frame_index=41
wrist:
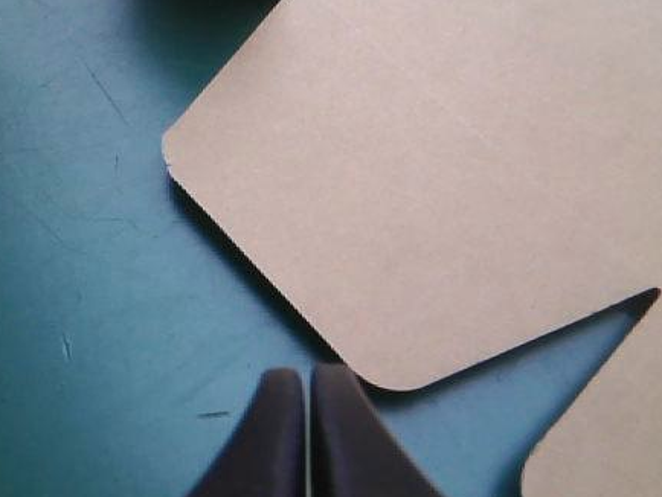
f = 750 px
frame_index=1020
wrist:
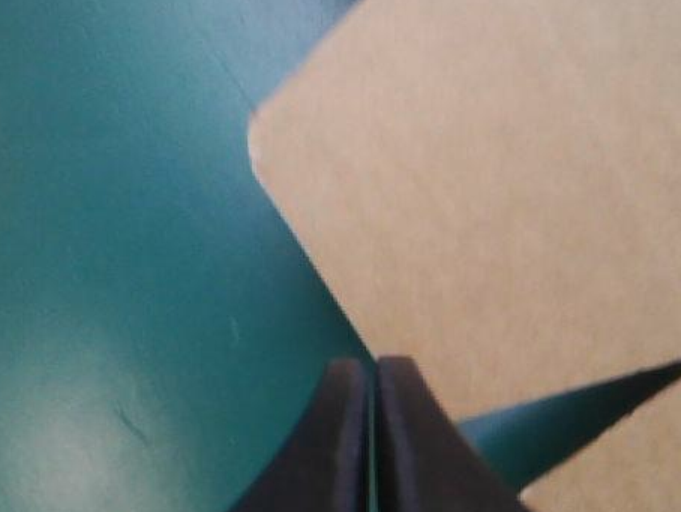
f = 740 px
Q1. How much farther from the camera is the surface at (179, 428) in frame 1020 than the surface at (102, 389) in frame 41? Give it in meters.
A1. 0.062 metres.

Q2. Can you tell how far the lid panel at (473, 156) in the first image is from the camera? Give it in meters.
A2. ~0.286 metres.

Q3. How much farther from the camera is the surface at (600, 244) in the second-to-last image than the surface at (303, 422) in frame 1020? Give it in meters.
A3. 0.177 metres.

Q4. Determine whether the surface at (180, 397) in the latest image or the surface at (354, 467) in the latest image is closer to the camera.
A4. The surface at (354, 467) in the latest image.

